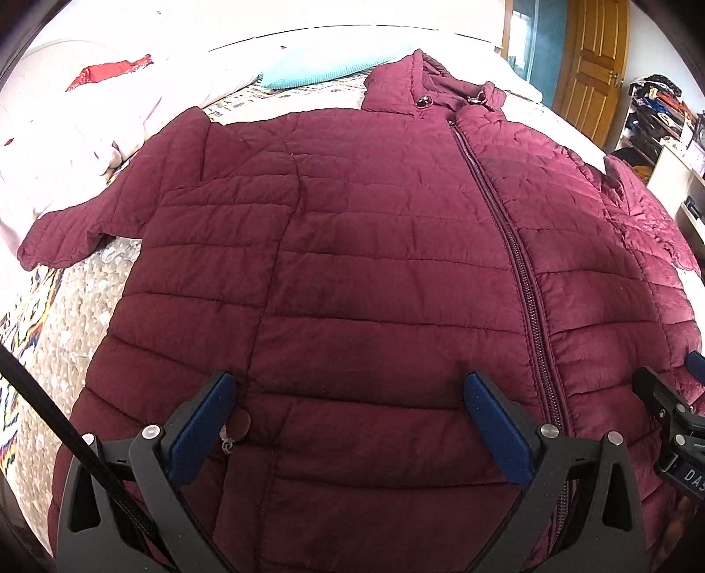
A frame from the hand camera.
Which has the lower depth value, the surface at <349, 102> or the surface at <375, 272>? The surface at <375, 272>.
Which has the lower depth value, the surface at <241, 433> or the surface at <308, 352>? The surface at <241, 433>.
Which has the lower depth value, the surface at <463, 410> or the surface at <259, 281>? The surface at <463, 410>.
how far away is the surface at <548, 369> from the camera in this shot About 3.9in.
If I drew a straight line from the surface at <349, 102> to the surface at <259, 281>, how long would it be? About 16.9in.
What distance separates the surface at <548, 369> from the surface at <241, 433>? About 5.4in.
